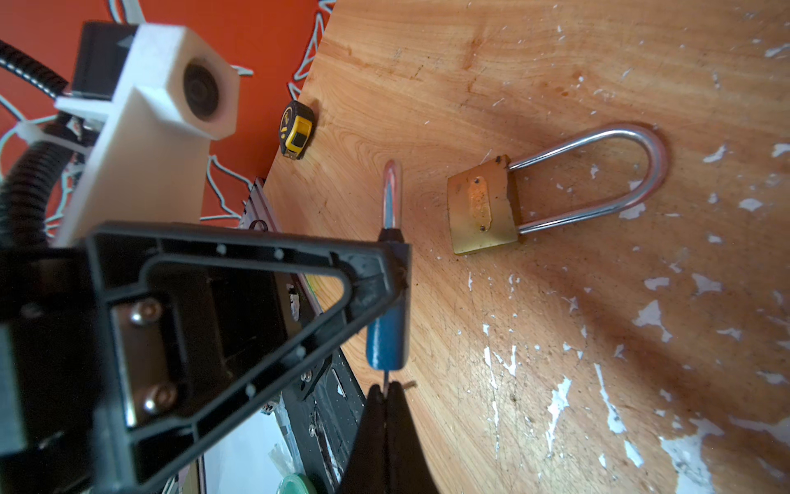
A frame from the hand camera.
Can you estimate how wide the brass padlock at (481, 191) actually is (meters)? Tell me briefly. To grasp the brass padlock at (481, 191), the gripper must open about 0.045 meters.
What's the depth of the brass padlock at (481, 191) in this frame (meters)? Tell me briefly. In this image, the depth of the brass padlock at (481, 191) is roughly 0.187 meters.
